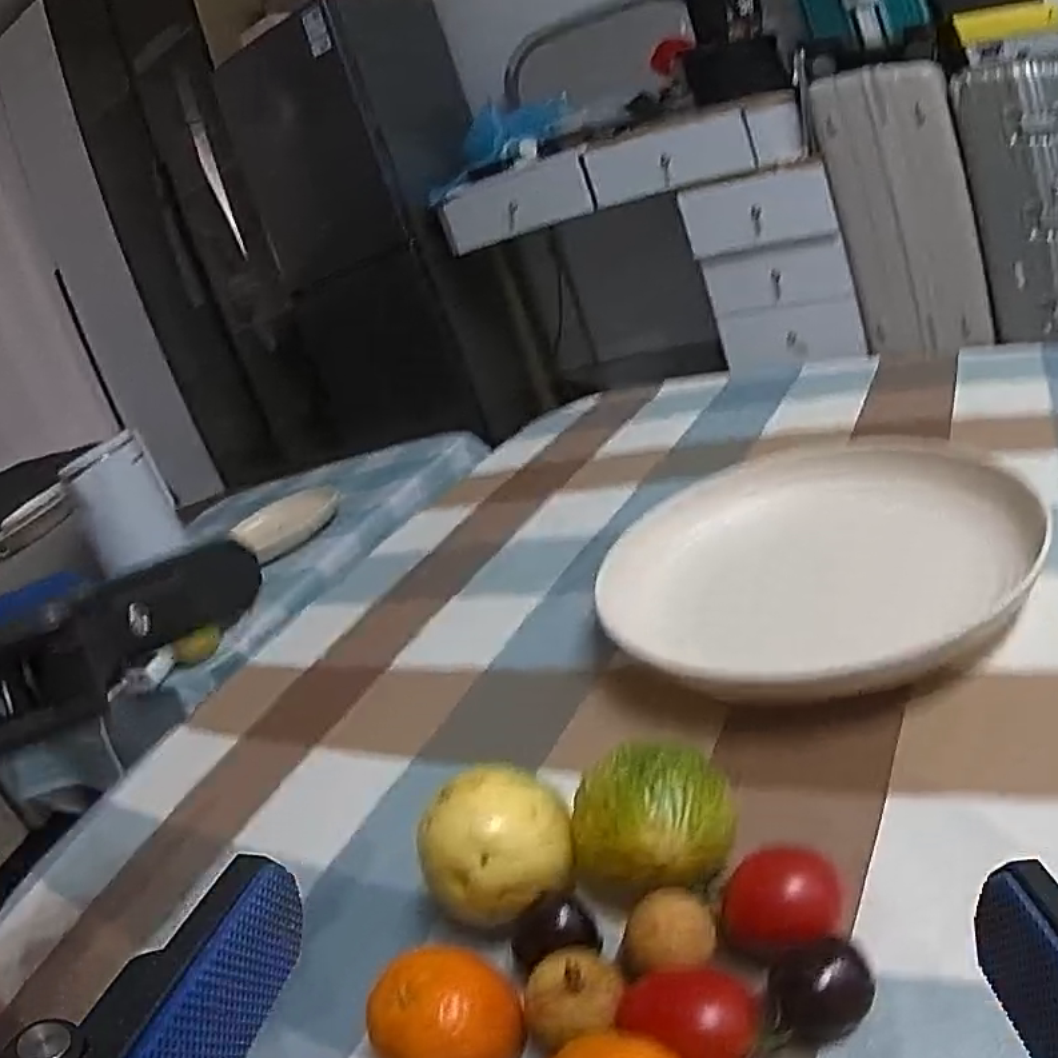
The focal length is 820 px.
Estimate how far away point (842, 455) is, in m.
0.41
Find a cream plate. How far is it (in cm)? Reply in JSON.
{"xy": [863, 566], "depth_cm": 35.3}
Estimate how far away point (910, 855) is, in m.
0.22
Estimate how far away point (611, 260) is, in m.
2.26
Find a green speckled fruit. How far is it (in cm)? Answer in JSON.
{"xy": [655, 806], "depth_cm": 21.4}
